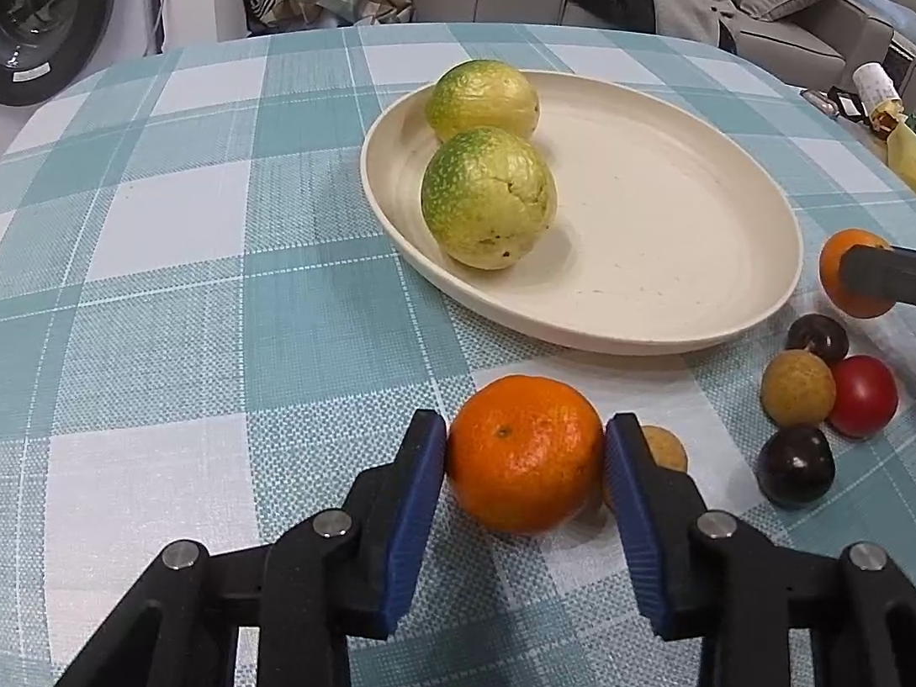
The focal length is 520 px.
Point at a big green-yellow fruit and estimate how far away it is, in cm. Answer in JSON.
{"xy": [489, 190], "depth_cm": 19.1}
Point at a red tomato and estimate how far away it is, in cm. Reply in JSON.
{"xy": [867, 392], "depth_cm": 18.3}
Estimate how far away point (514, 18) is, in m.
1.065
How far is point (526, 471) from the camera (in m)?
0.127
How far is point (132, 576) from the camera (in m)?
0.110
